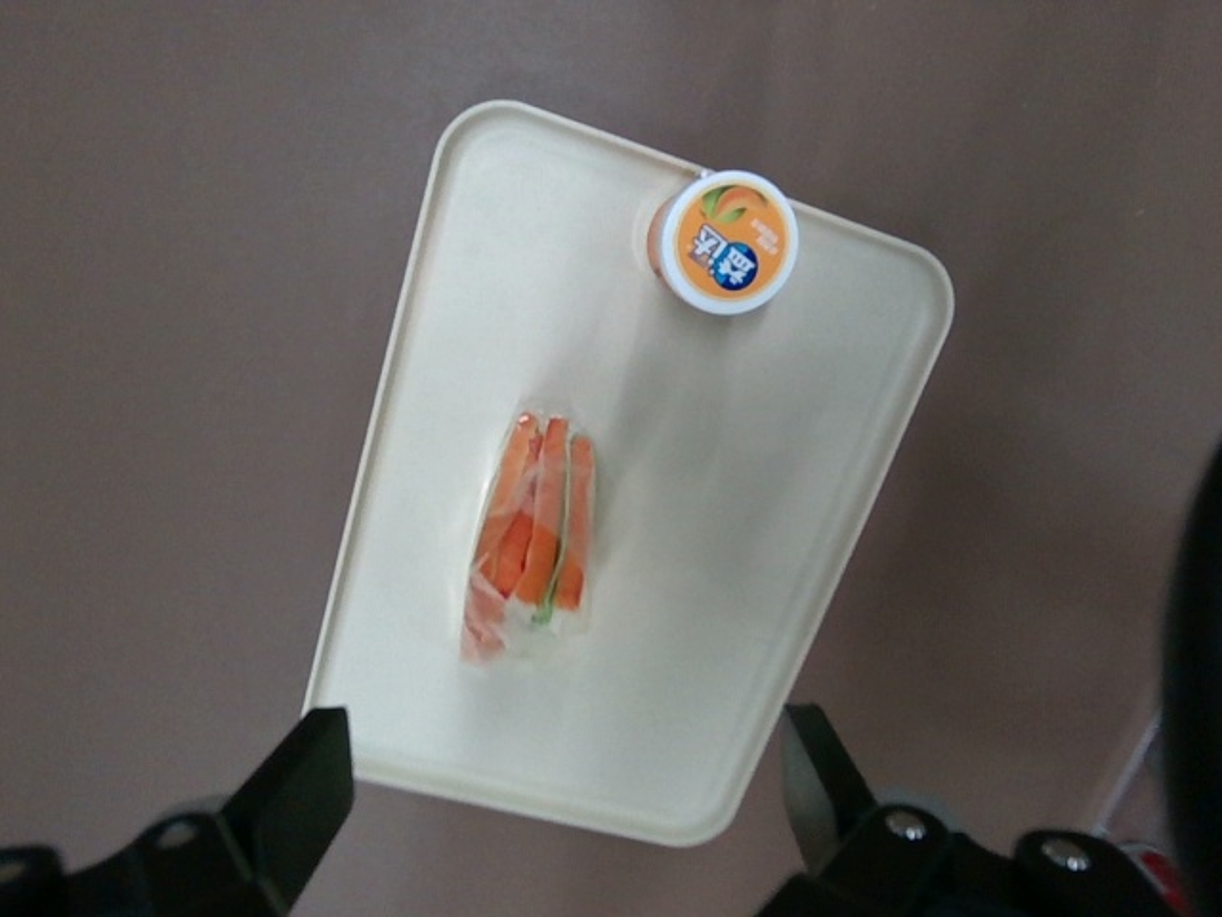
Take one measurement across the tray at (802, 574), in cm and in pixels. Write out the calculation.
Actual size ~ 27.2 cm
Edges: (371, 417), (838, 579)
Size in pixels = sqrt((838 - 371)**2 + (579 - 417)**2) = 494 px
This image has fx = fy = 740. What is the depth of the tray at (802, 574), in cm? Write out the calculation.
Distance = focal length * actual size / size in pixels = 740 * 27.2 / 494 = 40.7 cm
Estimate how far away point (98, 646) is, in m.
0.406
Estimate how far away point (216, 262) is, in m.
0.351
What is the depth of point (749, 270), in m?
0.285
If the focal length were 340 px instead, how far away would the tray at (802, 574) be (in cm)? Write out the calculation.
Distance = focal length * actual size / size in pixels = 340 * 27.2 / 494 = 18.7 cm
